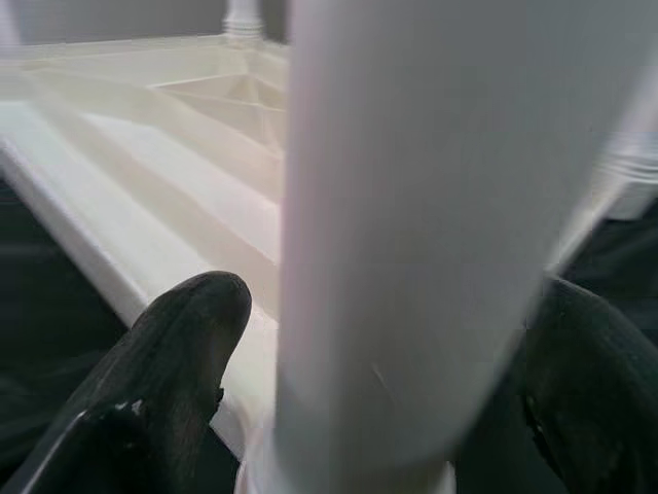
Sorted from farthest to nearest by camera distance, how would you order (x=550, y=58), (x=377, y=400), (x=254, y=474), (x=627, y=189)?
(x=627, y=189)
(x=254, y=474)
(x=377, y=400)
(x=550, y=58)

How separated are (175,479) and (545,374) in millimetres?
64

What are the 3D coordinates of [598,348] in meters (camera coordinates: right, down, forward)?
(0.043, 0.017, 0.066)

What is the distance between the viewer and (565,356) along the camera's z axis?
0.070m

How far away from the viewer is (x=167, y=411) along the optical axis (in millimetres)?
61

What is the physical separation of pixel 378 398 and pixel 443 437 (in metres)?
0.015

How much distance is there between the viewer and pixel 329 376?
0.061 meters

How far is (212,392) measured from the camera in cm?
7.4

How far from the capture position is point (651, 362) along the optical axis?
6.4 centimetres

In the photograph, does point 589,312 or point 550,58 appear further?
point 589,312

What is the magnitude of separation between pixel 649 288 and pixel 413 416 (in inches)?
8.27

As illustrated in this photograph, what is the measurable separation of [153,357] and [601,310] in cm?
7.6

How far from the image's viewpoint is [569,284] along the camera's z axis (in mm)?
80

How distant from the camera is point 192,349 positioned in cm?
6.9

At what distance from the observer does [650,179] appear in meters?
0.272

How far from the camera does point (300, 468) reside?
0.241ft

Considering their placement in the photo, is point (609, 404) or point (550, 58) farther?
point (609, 404)

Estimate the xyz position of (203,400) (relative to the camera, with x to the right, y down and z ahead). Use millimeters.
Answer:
(-22, 27, 70)

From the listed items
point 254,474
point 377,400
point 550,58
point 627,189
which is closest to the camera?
point 550,58

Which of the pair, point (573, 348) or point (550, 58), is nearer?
point (550, 58)

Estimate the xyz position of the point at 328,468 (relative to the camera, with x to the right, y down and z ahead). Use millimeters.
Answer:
(0, 38, 69)

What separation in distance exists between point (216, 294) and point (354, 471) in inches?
1.59
